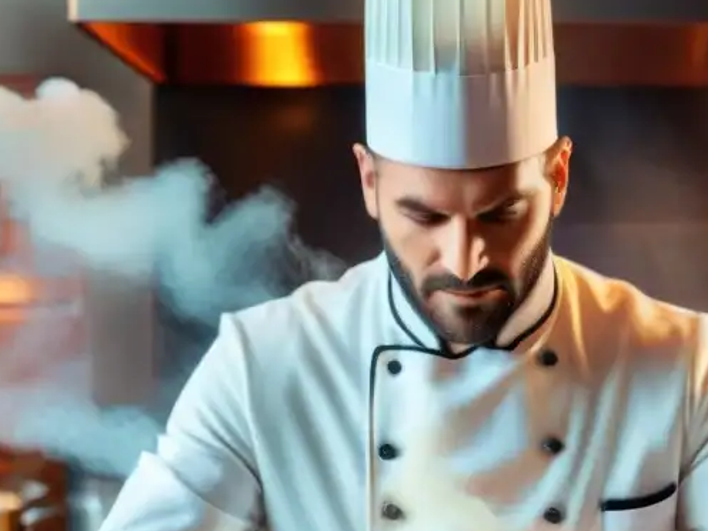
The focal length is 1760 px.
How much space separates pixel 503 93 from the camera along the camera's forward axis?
2209 millimetres

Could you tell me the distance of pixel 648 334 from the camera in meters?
2.41

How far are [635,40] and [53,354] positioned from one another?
1316 millimetres

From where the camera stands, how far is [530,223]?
2174mm

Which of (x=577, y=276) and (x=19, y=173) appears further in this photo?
(x=19, y=173)

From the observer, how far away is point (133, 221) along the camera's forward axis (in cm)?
346

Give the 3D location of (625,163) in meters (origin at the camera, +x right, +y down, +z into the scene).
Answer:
(0.55, -0.21, 3.52)

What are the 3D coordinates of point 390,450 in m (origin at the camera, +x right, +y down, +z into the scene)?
(0.05, 0.25, 2.34)

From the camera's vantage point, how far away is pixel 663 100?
351 centimetres

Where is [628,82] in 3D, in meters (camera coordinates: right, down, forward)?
(0.55, -0.37, 3.50)

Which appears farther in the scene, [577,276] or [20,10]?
[20,10]

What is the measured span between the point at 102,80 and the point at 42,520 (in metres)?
0.88

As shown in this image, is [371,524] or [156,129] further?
[156,129]

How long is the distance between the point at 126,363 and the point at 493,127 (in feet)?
4.67

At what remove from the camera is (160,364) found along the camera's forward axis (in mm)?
3434

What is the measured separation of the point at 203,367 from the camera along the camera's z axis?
248 cm

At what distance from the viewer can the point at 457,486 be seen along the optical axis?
2340 mm

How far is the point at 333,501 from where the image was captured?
2407 mm

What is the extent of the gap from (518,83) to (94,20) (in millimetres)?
772

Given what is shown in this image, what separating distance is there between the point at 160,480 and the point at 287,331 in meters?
0.29

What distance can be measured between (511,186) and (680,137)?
1.43 m
